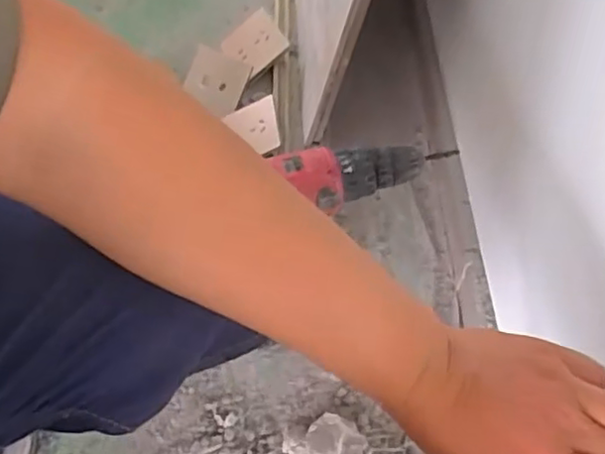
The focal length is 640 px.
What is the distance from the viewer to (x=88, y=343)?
0.34m

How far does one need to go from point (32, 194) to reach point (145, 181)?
0.05 metres

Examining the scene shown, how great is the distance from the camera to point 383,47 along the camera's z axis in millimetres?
951

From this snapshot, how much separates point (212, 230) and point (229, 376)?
45.4 cm

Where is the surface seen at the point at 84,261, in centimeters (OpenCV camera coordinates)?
(-11.3, 1.8, 33.5)

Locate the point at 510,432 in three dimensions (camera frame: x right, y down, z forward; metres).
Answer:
(0.105, 0.104, 0.318)

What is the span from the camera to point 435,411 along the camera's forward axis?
331 millimetres

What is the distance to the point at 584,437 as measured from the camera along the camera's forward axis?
1.047 feet

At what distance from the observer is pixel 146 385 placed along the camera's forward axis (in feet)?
1.18

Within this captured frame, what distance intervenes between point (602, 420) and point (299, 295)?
0.18 metres

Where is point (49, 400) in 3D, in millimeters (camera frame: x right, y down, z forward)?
(-138, 95, 352)

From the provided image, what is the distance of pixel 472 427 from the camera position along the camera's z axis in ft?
1.07

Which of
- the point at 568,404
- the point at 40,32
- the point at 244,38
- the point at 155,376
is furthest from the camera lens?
the point at 244,38

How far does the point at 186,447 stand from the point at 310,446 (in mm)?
127

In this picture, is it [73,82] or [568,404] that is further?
[568,404]

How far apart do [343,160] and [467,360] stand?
10.06 inches

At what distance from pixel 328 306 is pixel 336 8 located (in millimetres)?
609

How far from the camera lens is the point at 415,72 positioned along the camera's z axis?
926 millimetres

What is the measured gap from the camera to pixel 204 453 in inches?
25.65

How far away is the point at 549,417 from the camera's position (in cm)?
31.5

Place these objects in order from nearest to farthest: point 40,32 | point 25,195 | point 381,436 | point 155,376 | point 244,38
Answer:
point 40,32, point 25,195, point 155,376, point 381,436, point 244,38

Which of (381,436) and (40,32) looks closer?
(40,32)
